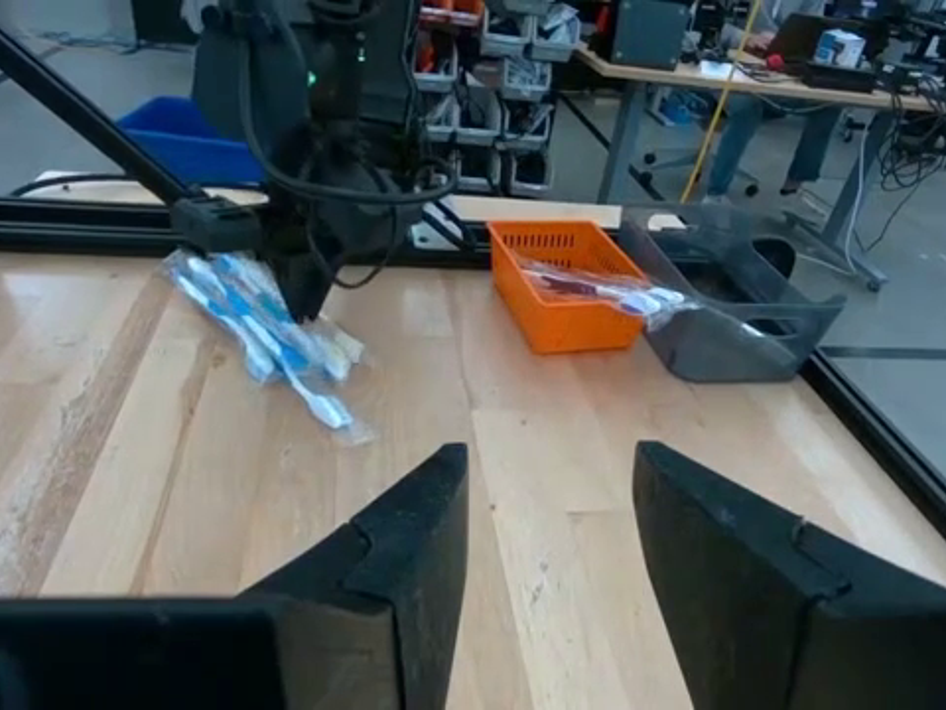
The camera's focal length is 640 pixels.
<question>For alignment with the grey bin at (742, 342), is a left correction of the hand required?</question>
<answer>No</answer>
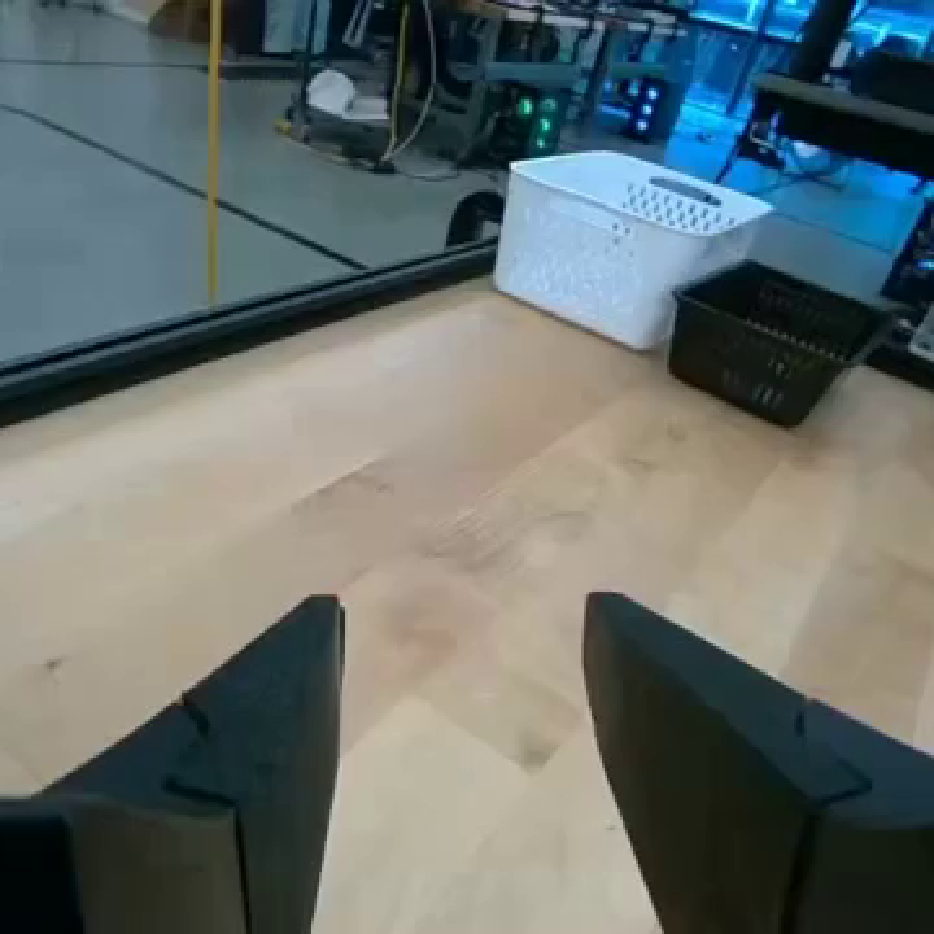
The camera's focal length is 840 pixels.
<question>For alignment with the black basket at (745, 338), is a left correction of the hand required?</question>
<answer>No</answer>
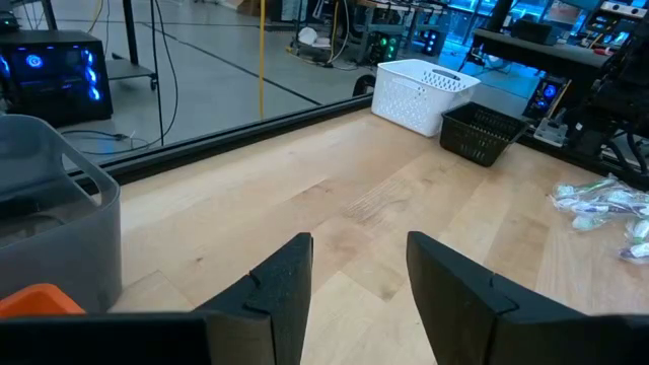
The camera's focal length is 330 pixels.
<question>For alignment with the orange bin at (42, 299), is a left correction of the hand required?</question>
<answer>Yes</answer>
